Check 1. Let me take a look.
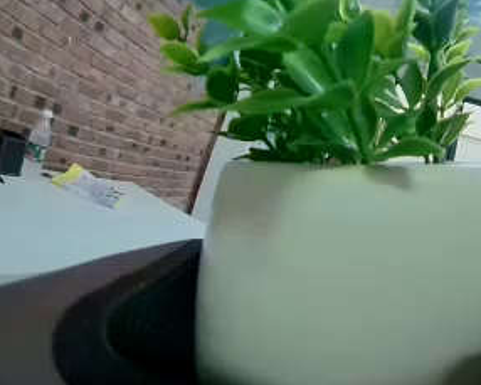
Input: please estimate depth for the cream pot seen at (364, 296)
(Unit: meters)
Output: 0.061
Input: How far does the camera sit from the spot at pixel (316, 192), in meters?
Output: 0.072
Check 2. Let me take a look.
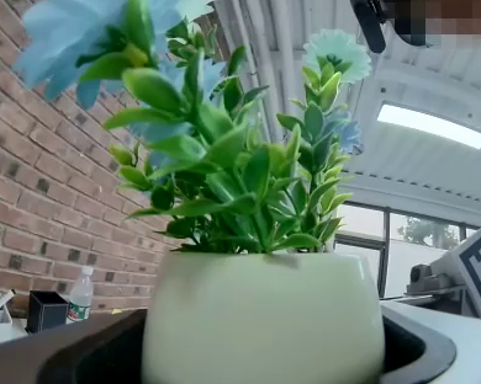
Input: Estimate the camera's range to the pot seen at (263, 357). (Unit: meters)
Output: 0.048
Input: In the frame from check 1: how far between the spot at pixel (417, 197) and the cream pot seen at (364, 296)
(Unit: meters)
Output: 0.030
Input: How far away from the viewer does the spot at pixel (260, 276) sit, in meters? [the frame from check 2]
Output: 0.065
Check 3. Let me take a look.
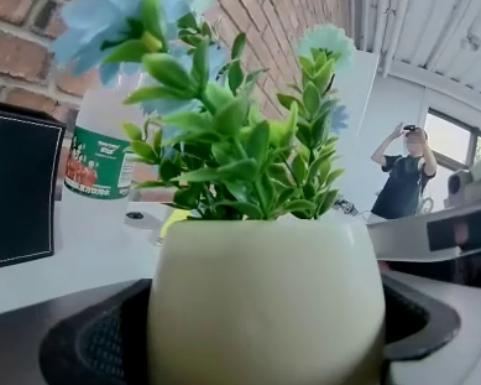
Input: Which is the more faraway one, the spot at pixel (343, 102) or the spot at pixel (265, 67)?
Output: spot at pixel (343, 102)
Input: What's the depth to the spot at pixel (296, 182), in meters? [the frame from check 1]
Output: 0.075
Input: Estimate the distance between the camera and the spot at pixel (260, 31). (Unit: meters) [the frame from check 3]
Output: 0.359
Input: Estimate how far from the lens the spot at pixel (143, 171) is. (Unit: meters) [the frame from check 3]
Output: 0.307
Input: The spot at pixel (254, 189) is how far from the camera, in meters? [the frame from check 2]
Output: 0.075
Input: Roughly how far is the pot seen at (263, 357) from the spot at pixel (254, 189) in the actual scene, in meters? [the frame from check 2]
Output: 0.063
